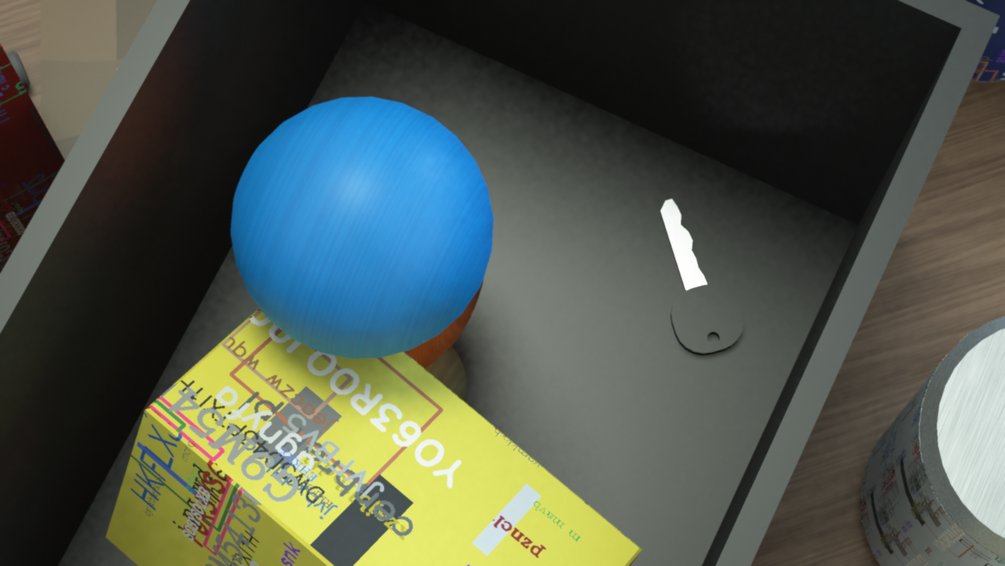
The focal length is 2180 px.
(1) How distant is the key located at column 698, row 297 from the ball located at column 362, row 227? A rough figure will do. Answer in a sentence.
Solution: It comes to 0.21 meters.
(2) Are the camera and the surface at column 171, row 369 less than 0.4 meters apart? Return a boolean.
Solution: False
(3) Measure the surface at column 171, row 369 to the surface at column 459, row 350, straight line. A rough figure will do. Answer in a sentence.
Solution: That's roughly 0.09 meters.
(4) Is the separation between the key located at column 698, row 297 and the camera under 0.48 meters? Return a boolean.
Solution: False
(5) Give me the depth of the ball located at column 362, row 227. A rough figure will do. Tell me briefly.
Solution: About 0.54 meters from the camera.
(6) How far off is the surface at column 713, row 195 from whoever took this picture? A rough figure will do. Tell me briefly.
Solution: Looks like 0.73 meters.
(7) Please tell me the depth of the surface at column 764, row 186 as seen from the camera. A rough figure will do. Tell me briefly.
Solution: 0.73 meters, roughly.
